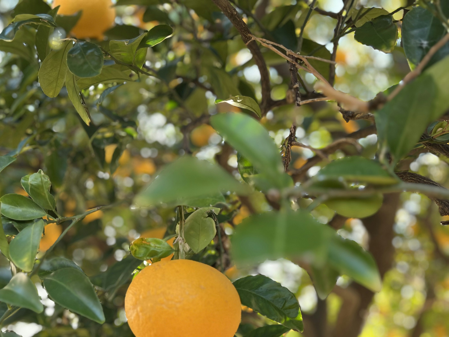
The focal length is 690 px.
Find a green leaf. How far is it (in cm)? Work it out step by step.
Pixel: (187, 182)
Opposite edges: (136, 195), (246, 186)
Span in the image = √((246 − 136)² + (195 − 186)²) = 110 px
Physical span ≈ 4.6 cm
Distance = focal length × physical span ÷ span in the image = 690 × 4.6 ÷ 110 = 28.9 cm
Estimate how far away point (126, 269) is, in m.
0.570
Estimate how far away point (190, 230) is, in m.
0.484
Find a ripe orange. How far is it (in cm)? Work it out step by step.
Pixel: (183, 307)
Opposite edges: (126, 298), (241, 316)
Span in the image = √((241 − 126)² + (316 − 298)²) = 116 px
Physical span ≈ 7.2 cm
Distance = focal length × physical span ÷ span in the image = 690 × 7.2 ÷ 116 = 42.8 cm
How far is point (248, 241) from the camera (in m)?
0.283
